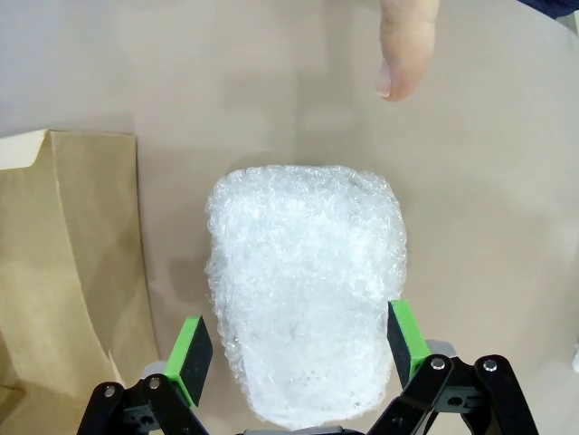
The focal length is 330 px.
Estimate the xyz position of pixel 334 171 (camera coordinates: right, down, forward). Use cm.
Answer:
(1.8, -2.2, 14.0)

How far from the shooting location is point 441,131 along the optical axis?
19.2cm

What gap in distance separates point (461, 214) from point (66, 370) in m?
0.341

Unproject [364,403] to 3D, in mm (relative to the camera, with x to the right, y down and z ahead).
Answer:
(41, 104, 167)

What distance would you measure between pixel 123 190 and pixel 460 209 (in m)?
0.214

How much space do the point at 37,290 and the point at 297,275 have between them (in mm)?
218

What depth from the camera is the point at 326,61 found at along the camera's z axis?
181mm

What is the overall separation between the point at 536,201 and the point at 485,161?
0.061 meters

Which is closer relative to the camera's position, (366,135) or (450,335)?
(366,135)

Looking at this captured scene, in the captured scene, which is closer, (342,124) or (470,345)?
(342,124)

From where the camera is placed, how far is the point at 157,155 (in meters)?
0.190

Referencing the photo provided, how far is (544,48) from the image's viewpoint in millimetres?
178

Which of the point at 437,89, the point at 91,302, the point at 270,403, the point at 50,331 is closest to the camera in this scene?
the point at 91,302

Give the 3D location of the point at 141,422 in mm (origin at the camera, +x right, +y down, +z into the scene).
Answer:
(-50, 67, 88)

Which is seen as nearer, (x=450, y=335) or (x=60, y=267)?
(x=60, y=267)

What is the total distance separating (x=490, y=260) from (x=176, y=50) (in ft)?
0.852

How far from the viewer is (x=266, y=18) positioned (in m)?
0.174

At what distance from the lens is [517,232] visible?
20.9 cm

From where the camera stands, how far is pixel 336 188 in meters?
0.133

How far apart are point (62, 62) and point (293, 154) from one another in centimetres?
17.9

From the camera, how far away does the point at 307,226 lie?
0.130 meters

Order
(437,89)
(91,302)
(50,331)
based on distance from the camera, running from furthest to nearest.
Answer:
(50,331), (437,89), (91,302)

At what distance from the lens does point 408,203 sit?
20.1 centimetres
